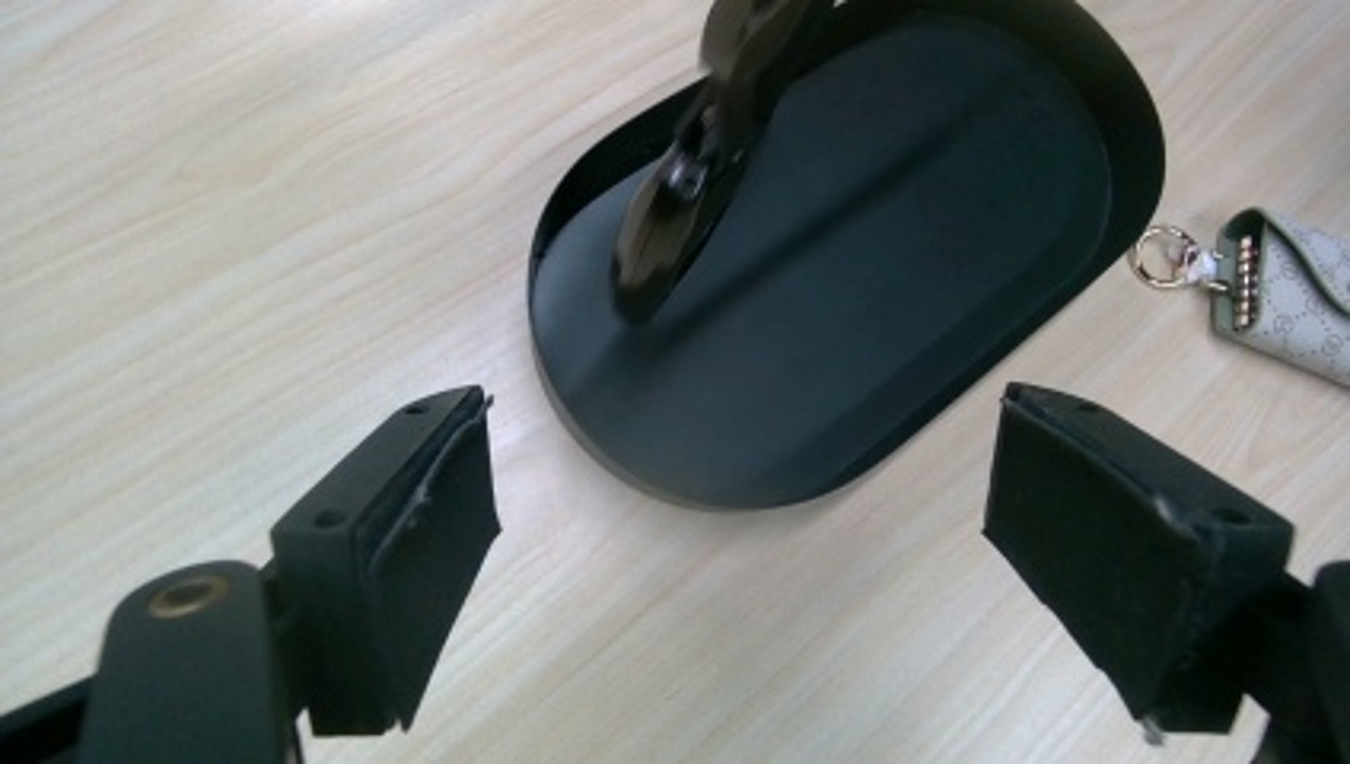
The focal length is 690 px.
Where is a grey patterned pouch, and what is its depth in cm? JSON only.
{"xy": [1271, 275], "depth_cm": 30.0}
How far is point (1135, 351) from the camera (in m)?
0.303
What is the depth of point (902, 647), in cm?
25.3
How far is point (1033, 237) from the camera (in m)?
0.307
